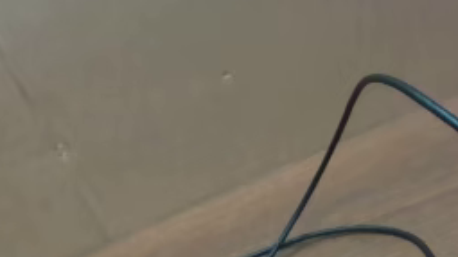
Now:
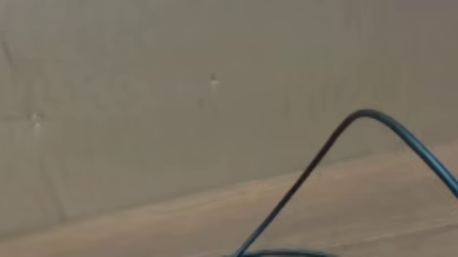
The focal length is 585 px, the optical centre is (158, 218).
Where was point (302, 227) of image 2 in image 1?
[341, 203]
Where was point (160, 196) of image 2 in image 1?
[196, 199]
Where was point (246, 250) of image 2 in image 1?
[287, 237]
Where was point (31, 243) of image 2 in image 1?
out of view
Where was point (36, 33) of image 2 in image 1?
[45, 66]
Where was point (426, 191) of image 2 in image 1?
out of view
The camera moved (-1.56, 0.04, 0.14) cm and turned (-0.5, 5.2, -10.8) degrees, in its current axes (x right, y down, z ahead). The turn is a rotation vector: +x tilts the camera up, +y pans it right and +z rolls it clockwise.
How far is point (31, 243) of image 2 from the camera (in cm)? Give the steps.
In image 1: out of view, so can't triangulate
Estimated depth ≈ 63.5 cm
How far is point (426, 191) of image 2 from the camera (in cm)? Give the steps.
In image 1: out of view, so can't triangulate
Estimated depth ≈ 51.4 cm
